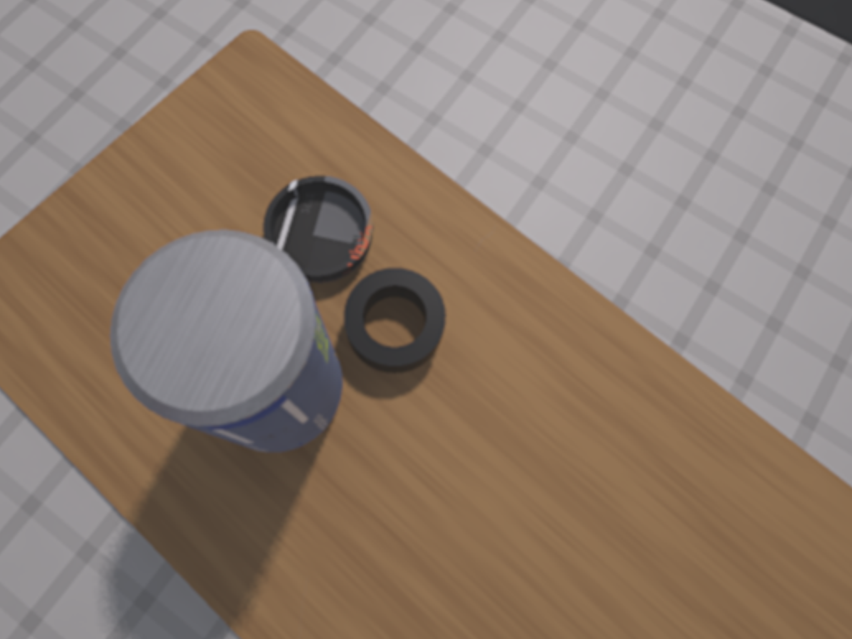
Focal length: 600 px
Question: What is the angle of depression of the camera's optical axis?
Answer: 73 degrees

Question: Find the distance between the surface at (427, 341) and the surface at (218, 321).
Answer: 128 mm

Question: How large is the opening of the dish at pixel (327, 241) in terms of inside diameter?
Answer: 51 mm

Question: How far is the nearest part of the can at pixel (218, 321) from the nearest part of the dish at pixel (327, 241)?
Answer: 24 mm

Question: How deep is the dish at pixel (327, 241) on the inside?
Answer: 11 mm

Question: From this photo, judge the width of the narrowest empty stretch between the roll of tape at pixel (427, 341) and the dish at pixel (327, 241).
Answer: 11 mm

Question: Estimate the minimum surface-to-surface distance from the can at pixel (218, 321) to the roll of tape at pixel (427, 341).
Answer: 9 mm

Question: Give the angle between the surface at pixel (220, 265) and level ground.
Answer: 0 degrees

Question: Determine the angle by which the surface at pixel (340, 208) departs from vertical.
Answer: 89 degrees

